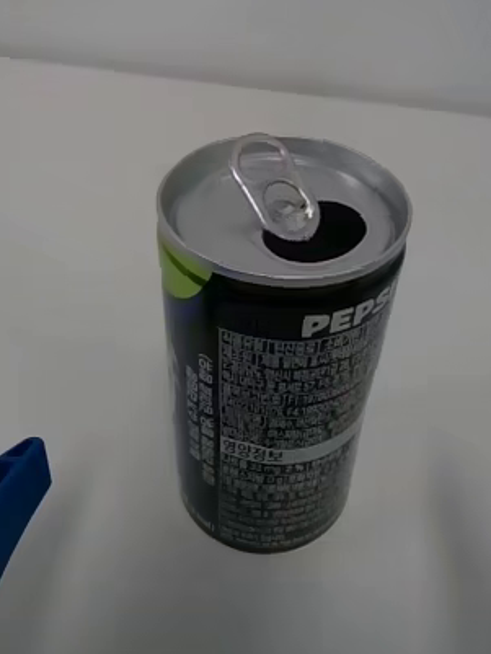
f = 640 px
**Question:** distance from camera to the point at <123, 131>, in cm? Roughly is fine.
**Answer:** about 36 cm

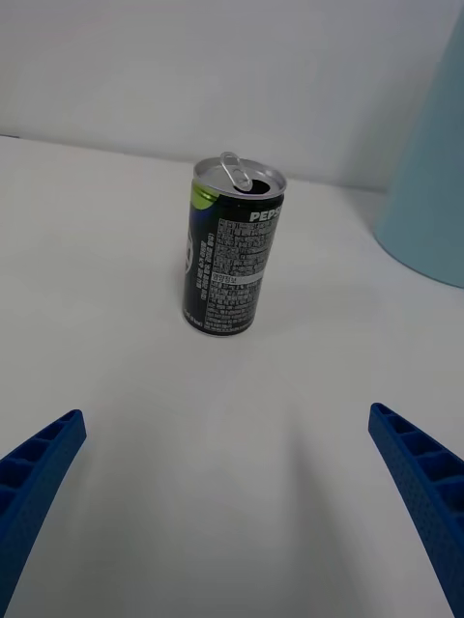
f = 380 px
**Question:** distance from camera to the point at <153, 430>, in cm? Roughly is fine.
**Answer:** about 20 cm

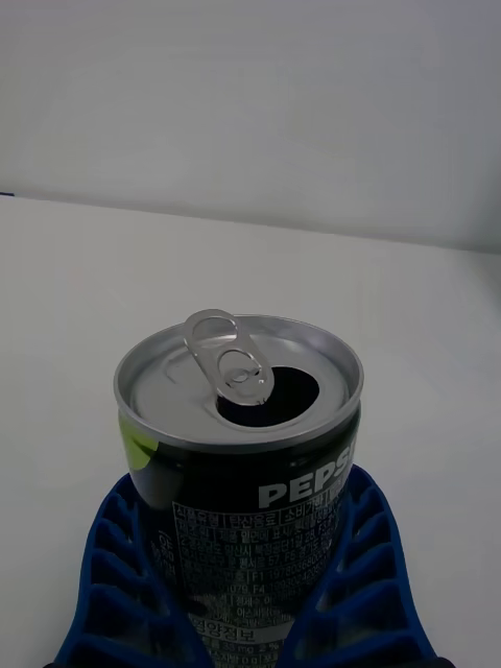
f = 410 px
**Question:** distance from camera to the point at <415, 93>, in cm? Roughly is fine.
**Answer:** about 28 cm

